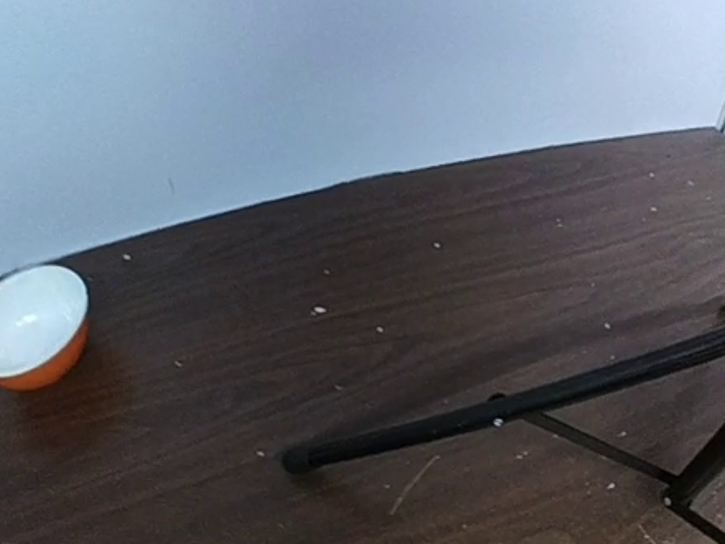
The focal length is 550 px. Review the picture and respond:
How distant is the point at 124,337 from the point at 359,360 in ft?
0.674

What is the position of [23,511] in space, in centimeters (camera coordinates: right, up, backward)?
(-25.0, -16.5, -32.4)

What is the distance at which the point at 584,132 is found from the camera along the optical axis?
0.707 m

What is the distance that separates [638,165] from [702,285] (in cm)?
23.6

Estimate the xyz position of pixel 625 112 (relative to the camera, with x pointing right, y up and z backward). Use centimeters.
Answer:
(37.2, 23.6, -71.1)

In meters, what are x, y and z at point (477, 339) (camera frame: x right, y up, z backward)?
(0.094, -0.055, -0.443)

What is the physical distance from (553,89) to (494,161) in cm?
12.6

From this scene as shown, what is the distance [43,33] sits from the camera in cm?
41.0

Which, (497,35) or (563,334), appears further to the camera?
(497,35)

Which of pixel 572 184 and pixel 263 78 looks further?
pixel 572 184

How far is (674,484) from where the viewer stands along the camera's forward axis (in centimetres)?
32.0

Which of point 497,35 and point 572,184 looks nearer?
point 497,35

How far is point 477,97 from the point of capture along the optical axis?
61.7cm

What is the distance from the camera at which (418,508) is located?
33.5 cm

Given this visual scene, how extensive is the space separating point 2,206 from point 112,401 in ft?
0.840

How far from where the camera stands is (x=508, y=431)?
377 millimetres

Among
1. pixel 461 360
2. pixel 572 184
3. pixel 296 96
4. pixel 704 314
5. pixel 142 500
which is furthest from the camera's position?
pixel 572 184

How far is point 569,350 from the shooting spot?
0.432 m

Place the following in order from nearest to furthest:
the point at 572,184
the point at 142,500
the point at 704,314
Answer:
the point at 142,500 < the point at 704,314 < the point at 572,184

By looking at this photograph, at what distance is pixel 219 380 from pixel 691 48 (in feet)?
2.519

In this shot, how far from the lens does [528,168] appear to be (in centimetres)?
64.4

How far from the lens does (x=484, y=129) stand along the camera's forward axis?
0.649m

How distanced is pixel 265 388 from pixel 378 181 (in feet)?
0.971
